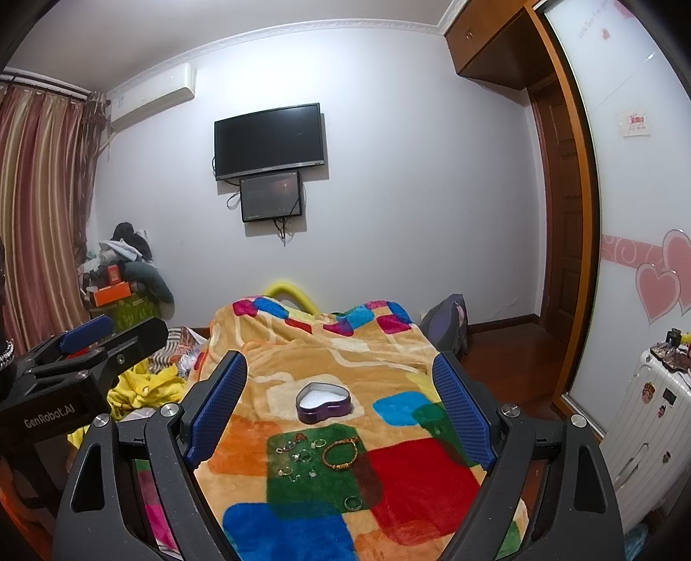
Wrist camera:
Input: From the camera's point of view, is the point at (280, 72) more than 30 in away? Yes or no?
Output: yes
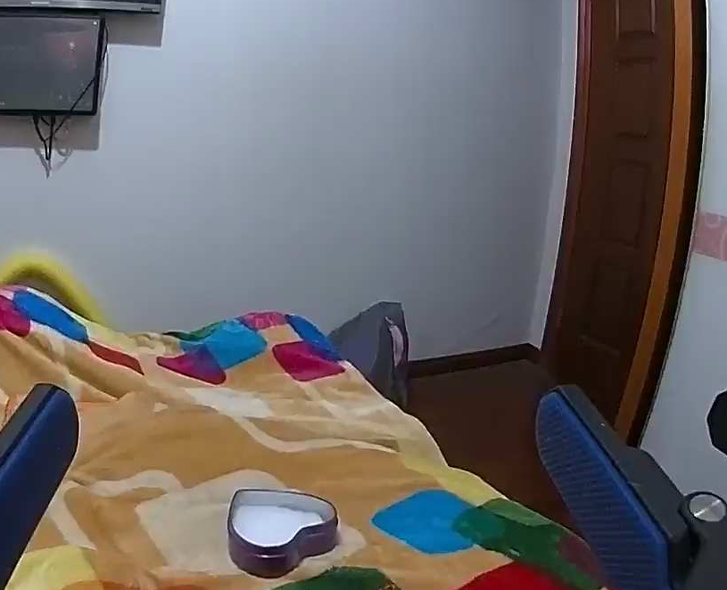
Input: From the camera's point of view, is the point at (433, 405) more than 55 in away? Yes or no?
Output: yes
